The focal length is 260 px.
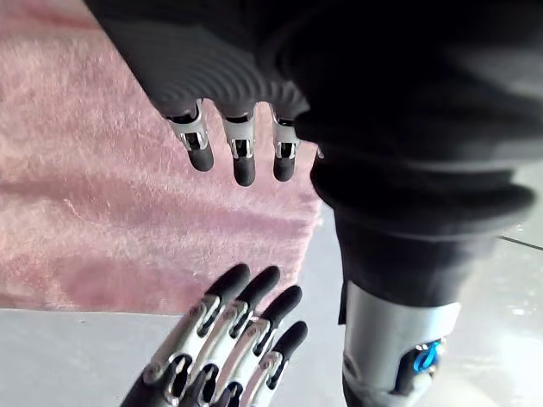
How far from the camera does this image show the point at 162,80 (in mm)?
69

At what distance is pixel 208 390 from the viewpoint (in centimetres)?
10.6

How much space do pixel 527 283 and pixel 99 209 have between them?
883mm

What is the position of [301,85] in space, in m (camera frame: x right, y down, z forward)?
(0.006, -0.022, 0.050)

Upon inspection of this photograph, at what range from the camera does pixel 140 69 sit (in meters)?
0.066

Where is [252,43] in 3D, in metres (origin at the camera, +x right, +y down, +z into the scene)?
(-0.004, -0.030, 0.049)

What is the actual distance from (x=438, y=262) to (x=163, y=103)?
8.7 cm

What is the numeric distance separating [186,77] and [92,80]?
0.633 ft

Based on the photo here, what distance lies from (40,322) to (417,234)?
0.408 metres

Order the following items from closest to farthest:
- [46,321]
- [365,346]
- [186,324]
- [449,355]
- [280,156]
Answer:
[365,346], [186,324], [280,156], [46,321], [449,355]

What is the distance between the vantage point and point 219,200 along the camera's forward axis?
10.35 inches

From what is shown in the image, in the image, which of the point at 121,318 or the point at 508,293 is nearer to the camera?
the point at 121,318

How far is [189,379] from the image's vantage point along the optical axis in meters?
0.102

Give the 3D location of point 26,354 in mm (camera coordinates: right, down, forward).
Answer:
(-289, 179, 302)

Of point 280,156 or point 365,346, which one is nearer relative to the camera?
point 365,346

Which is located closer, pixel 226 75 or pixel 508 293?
pixel 226 75

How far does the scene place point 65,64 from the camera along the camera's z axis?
19.9 centimetres

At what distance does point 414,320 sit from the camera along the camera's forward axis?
6.2 centimetres

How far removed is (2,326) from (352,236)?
0.418m

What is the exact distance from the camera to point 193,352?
0.107m

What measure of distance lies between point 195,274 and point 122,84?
18.7 cm

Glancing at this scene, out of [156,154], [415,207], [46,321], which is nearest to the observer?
[415,207]

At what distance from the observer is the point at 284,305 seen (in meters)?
0.147
